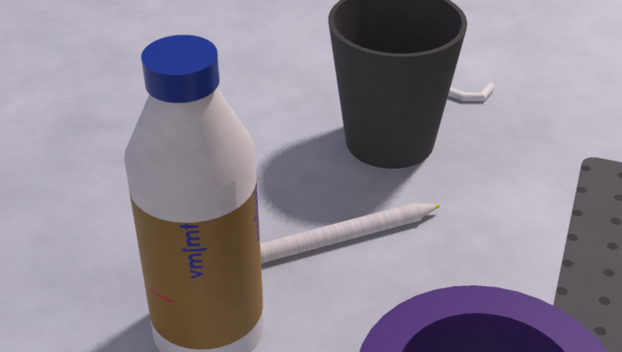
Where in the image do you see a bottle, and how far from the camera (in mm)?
(195,204), 383 mm

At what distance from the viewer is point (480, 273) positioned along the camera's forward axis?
0.50 m

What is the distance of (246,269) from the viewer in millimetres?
421

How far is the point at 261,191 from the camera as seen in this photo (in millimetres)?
551

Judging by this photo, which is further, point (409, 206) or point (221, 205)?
point (409, 206)

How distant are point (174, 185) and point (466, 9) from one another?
40.3 cm

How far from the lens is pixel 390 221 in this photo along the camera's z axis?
0.52m

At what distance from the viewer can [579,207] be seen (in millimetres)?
539

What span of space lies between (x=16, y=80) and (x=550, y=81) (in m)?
0.37

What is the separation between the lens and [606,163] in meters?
0.57

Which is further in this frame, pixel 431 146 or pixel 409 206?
pixel 431 146

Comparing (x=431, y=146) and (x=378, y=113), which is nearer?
(x=378, y=113)

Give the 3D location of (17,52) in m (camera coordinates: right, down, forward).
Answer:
(-0.210, -0.089, 0.672)

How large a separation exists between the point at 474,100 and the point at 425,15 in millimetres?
83

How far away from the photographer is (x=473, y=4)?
2.375 ft

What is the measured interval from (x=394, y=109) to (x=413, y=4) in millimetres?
75

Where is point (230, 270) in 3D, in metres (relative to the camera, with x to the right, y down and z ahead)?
(-0.035, 0.042, 0.413)

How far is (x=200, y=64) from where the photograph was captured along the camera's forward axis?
36.3 centimetres
